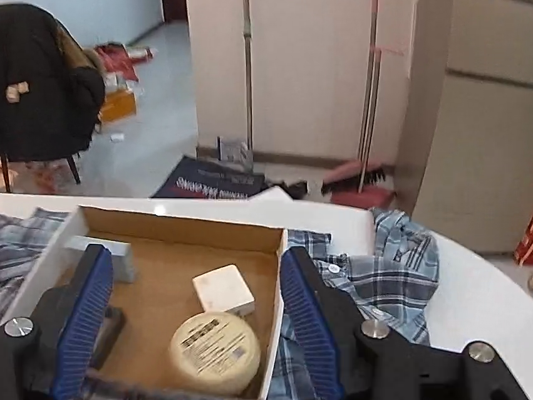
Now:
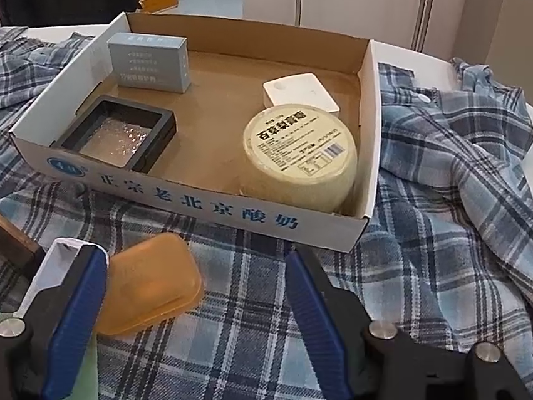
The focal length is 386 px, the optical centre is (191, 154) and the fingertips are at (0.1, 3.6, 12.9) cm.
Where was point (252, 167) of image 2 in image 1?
[178, 370]
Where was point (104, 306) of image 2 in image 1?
out of view
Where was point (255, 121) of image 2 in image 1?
[181, 329]
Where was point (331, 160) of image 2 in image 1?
[235, 361]
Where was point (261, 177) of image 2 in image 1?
[183, 377]
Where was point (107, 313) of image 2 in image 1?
out of view
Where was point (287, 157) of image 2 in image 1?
[203, 361]
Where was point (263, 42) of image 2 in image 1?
[196, 235]
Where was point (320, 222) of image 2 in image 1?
out of view
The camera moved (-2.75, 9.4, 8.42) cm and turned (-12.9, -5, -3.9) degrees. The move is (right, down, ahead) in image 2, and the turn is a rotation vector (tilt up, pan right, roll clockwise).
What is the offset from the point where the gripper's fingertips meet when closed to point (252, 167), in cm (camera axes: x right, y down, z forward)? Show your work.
Match in image 1: (178, 370)
Lens distortion: too large to triangulate
Depth ~ 20.6 cm
Right of the camera = (x - centre x) * depth / focal length = (252 - 191) * 20.6 / 386 = 3.3 cm
Down from the camera = (y - centre y) * depth / focal length = (167 - 154) * 20.6 / 386 = 0.7 cm
From the fingertips = (right, down, depth) - fingertips = (3.3, 0.7, 20.6) - (0.1, 3.6, 12.9) = (3.2, -2.9, 7.7) cm
Between the fingers? no
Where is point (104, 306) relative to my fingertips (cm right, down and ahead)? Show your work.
Match in image 1: out of view, so can't triangulate
Depth ~ 17.7 cm
Right of the camera ~ -4.3 cm
Down from the camera ~ 7.5 cm
From the fingertips = (right, down, depth) - fingertips = (-4.3, 7.5, 17.7) - (0.1, 3.6, 12.9) = (-4.4, 3.9, 4.8) cm
Between the fingers? no
